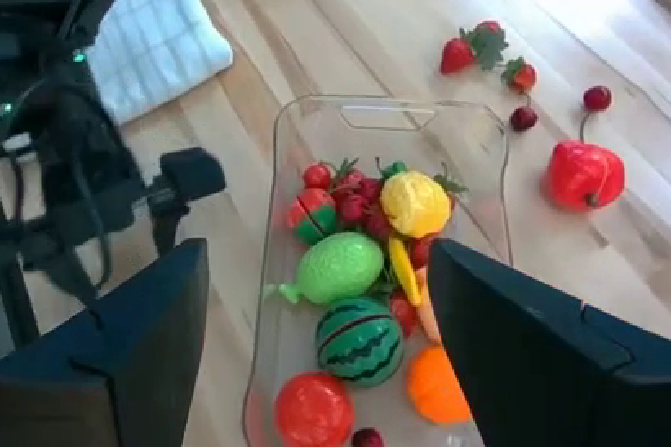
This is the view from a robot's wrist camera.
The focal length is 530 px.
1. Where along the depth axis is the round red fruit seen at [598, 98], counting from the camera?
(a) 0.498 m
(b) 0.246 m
a
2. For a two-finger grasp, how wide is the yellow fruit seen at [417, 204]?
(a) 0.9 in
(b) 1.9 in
b
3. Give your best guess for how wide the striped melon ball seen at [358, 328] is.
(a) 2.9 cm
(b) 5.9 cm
b
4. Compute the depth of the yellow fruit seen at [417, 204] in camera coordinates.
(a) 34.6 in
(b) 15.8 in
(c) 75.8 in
b
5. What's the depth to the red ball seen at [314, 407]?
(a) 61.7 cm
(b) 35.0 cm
b
